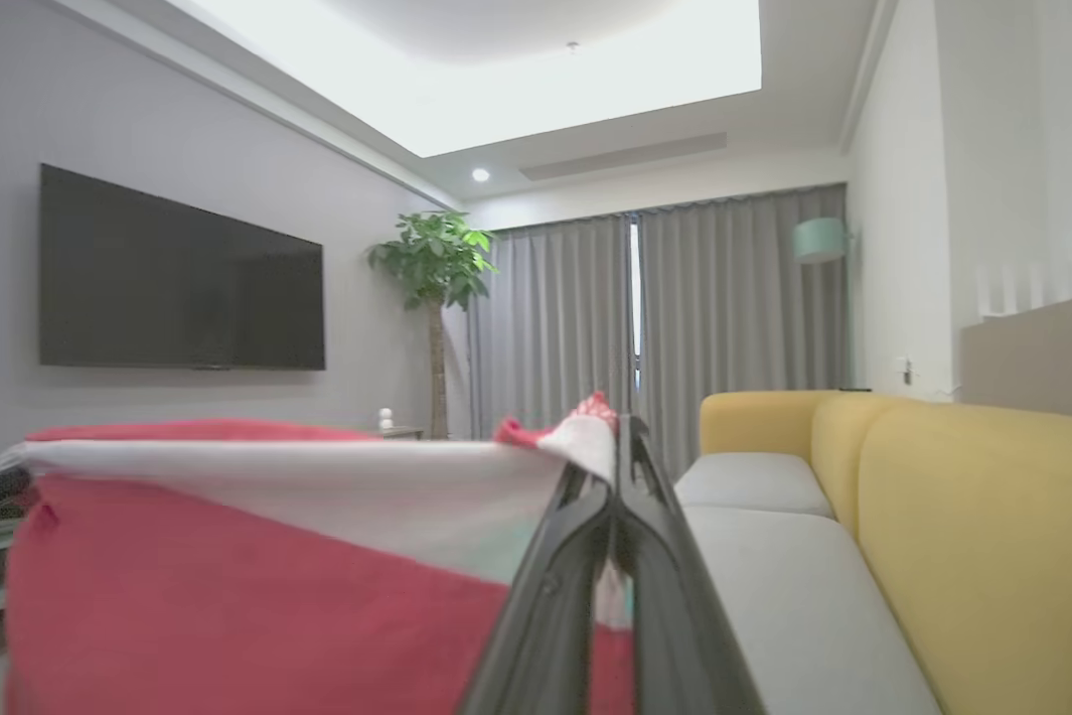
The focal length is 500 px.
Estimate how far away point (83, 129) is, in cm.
179.7
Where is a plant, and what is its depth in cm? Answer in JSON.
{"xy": [433, 263], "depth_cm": 323.3}
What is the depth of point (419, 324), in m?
3.62
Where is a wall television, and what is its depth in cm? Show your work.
Pixel: (181, 277)
Endpoints: (179, 369), (183, 204)
Size in the image = √((183 - 179)² + (369 - 204)²) = 165 px
Actual size ≈ 71.5 cm
Depth = focal length · actual size / size in the image = 500 · 71.5 / 165 = 216.7 cm
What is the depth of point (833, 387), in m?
3.37
